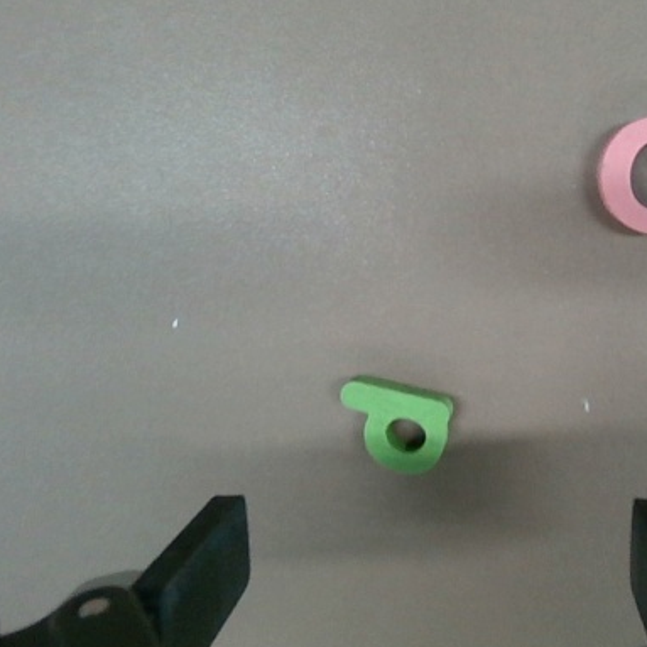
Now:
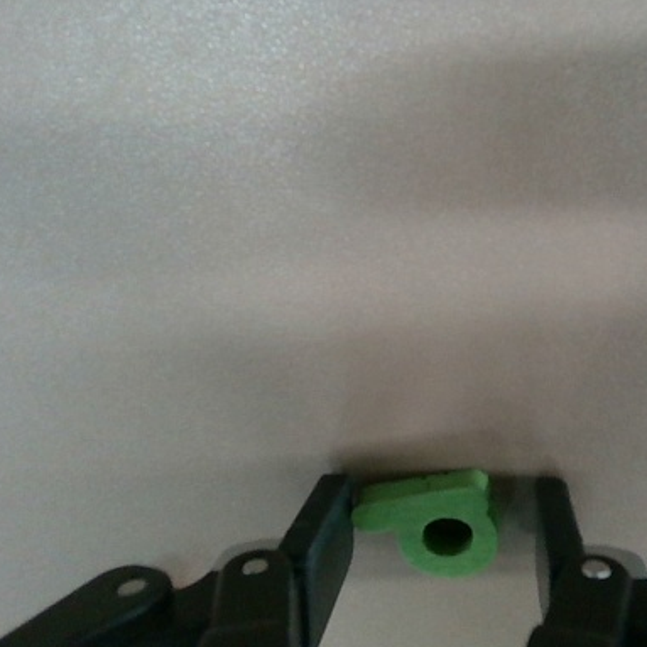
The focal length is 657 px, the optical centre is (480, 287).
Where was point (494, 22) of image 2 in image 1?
[398, 357]
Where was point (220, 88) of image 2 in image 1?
[220, 387]
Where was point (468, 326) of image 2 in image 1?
[381, 549]
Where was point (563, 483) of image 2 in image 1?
on the gripper
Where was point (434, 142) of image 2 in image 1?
[359, 428]
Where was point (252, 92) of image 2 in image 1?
[241, 390]
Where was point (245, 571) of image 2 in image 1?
on the gripper
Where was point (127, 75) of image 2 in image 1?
[160, 376]
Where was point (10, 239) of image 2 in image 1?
[68, 475]
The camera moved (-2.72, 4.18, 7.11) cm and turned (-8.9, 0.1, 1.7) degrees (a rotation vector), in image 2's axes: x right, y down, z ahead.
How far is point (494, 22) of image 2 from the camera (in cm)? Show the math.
In image 1: (398, 357)
Lens distortion: small
Corrected for the turn = (398, 357) rotated by (8.9, -0.1, -1.7) degrees = (398, 257)
Disparity in y = 257 - 22 = 235 px
Pixels from centre = 257 - 287 = -30 px
Depth = (focal length × move down - pixels from centre × move ahead) / disparity = (657 × 4.18 - (-30) × 7.11) / 235 = (2746.26 - (-213.3)) / 235 = 2959.56 / 235 = 12.6 cm
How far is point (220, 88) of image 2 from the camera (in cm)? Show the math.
In image 1: (220, 387)
Lens distortion: small
Corrected for the turn = (220, 387) rotated by (8.9, -0.1, -1.7) degrees = (223, 292)
Disparity in y = 292 - 88 = 204 px
Pixels from centre = 292 - 287 = 5 px
Depth = (focal length × move down - pixels from centre × move ahead) / disparity = (657 × 4.18 - 5 × 7.11) / 204 = (2746.26 - 35.55) / 204 = 2710.71 / 204 = 13.3 cm
